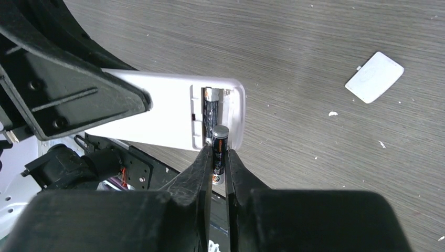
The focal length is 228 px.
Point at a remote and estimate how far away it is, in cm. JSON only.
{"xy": [168, 112], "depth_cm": 15.7}
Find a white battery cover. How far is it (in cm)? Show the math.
Pixel: (375, 77)
Edge pixels: (362, 65), (386, 90)
Apparent size = √((386 - 362)² + (90 - 65)²) = 35 px
Actual size ≈ 3.7 cm
Distance from the camera = focal length · actual size / apparent size = 228 · 3.7 / 35 = 24.1 cm
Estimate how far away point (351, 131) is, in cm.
27.5
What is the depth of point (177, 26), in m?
0.353
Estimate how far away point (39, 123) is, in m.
0.156
